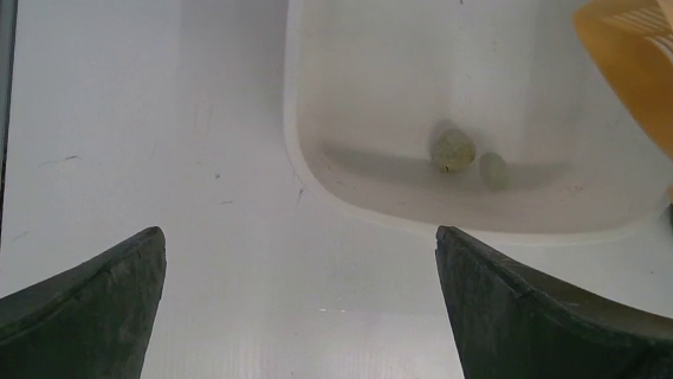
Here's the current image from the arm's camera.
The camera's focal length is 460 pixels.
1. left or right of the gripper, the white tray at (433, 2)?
Should be right.
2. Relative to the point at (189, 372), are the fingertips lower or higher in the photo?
In the photo, the fingertips appear higher than the point at (189, 372).
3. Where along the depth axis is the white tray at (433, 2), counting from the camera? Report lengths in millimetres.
367 mm from the camera.
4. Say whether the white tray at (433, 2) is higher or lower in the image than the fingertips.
The white tray at (433, 2) is higher in the image.
